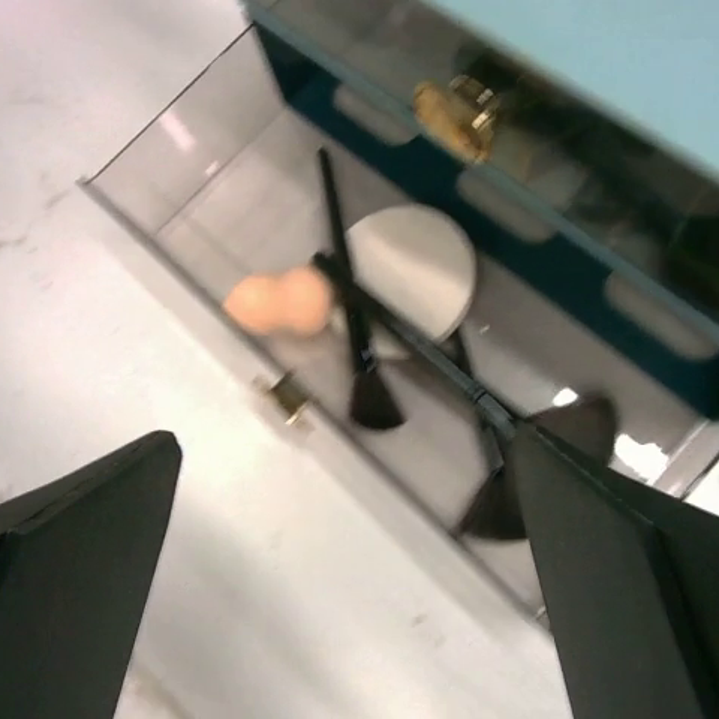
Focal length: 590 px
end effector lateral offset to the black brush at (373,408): 10 mm right
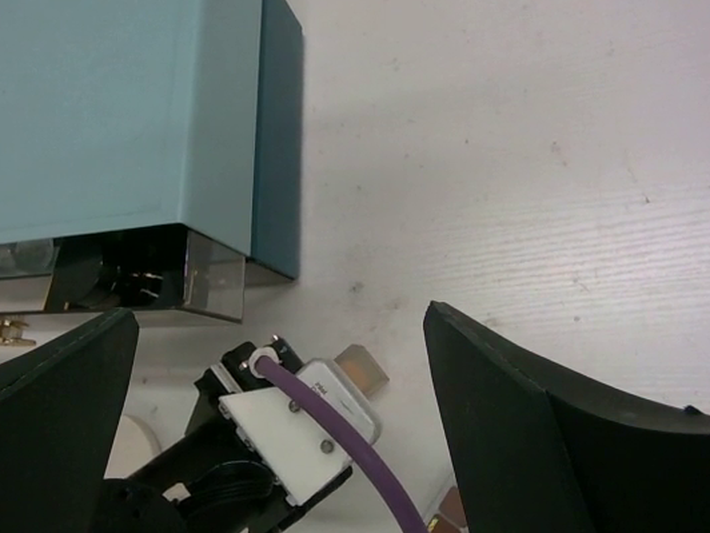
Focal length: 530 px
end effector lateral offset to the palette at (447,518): 100 mm right
